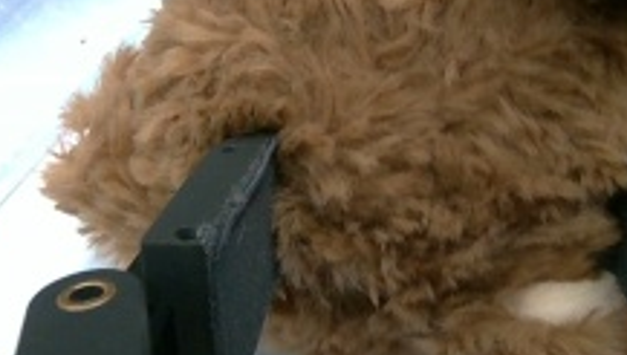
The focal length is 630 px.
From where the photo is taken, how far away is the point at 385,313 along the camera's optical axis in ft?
0.315

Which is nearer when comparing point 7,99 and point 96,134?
point 96,134

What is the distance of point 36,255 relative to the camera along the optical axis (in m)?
0.202

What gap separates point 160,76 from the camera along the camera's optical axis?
4.09 inches

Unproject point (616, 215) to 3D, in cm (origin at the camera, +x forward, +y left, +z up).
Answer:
(9.1, -4.6, -0.6)

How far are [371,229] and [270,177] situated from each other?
0.017 meters

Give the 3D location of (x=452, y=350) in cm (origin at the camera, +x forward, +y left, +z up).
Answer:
(9.3, -2.1, -2.6)

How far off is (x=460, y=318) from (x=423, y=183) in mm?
21

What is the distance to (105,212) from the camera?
0.122m

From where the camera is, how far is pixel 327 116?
93mm

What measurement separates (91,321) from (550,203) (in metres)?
0.061

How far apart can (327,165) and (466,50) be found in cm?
2.6

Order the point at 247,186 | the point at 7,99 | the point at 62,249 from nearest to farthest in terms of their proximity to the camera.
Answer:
1. the point at 247,186
2. the point at 62,249
3. the point at 7,99

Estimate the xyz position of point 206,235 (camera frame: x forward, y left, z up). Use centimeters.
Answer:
(7.3, 1.2, -0.6)

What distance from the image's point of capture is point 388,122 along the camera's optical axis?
0.090m

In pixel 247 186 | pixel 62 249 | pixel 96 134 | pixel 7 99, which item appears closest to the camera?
pixel 247 186

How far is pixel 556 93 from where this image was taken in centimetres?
8.7

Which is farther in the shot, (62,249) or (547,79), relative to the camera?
(62,249)

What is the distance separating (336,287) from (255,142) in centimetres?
2.6

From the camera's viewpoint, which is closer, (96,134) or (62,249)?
(96,134)

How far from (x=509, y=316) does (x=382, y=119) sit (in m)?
0.035

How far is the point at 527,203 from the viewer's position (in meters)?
0.087

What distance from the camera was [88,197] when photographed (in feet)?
0.401
